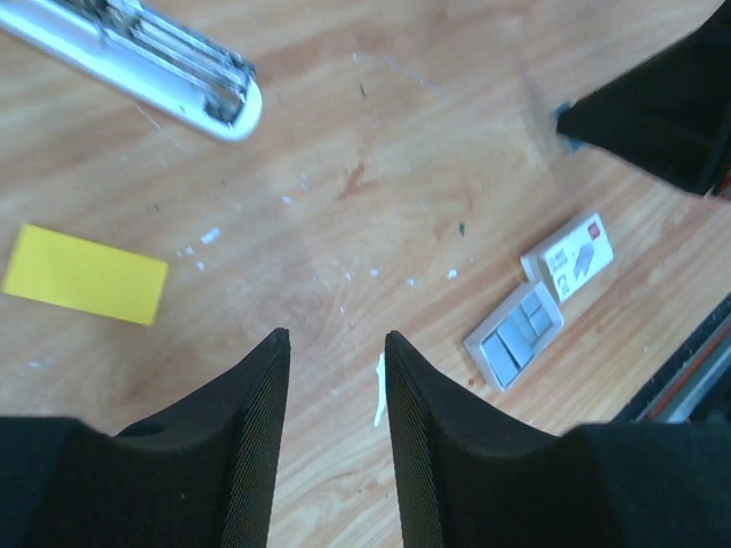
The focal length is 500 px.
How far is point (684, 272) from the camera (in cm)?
34.8
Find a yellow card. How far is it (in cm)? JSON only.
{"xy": [71, 273], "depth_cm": 17.4}
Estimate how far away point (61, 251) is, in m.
0.17
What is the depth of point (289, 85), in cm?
22.7
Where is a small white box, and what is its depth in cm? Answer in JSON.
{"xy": [572, 256], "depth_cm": 27.5}
